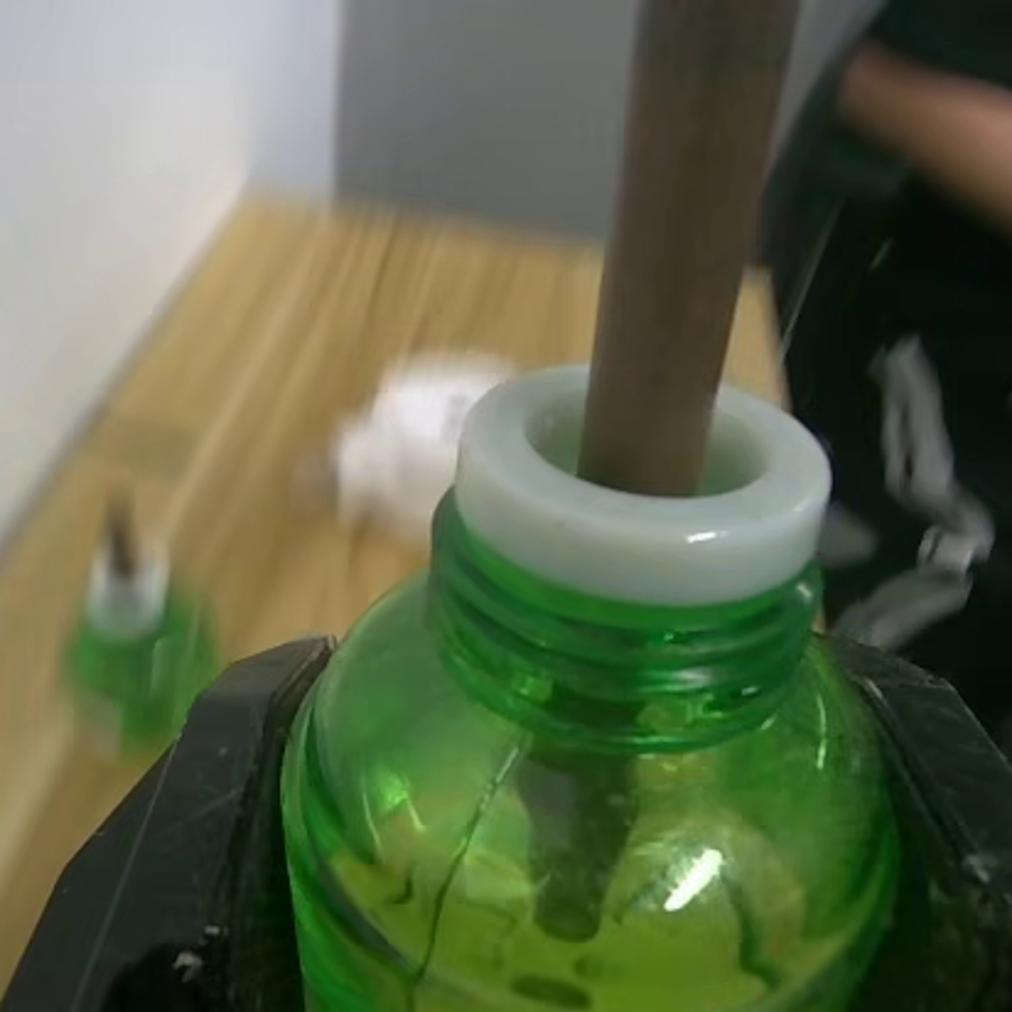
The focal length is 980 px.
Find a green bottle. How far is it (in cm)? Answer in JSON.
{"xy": [659, 698], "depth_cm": 6.0}
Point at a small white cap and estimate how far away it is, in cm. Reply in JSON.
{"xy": [730, 541], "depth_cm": 5.7}
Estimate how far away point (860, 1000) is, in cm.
7.3
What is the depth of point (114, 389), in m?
0.41
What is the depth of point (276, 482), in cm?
37.9
